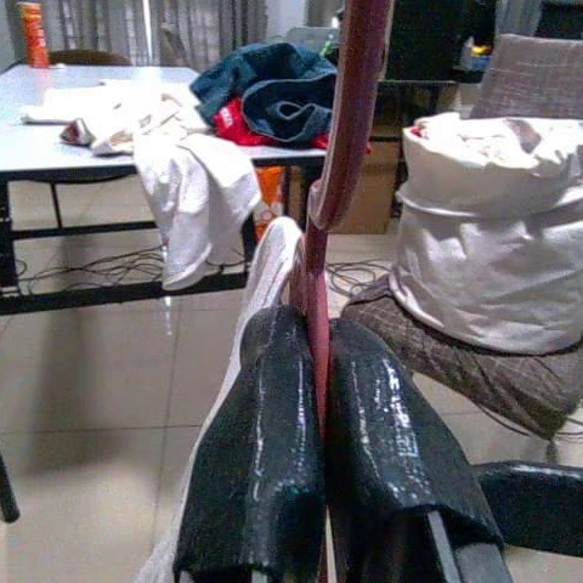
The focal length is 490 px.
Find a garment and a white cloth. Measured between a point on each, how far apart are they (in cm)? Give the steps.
Garment: pixel (284, 84), depth ≈ 78.0 cm
White cloth: pixel (516, 219), depth ≈ 73.2 cm
Offset in the image plane ≈ 40.8 cm
Depth offset = 78.0 - 73.2 = 4.8 cm
Distance = sqrt(offset in the image plane^2 + depth offset^2) = sqrt(40.8^2 + 4.8^2) = 41.1 cm
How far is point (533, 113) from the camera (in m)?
1.022
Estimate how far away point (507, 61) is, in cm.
104.8
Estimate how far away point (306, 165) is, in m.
0.777
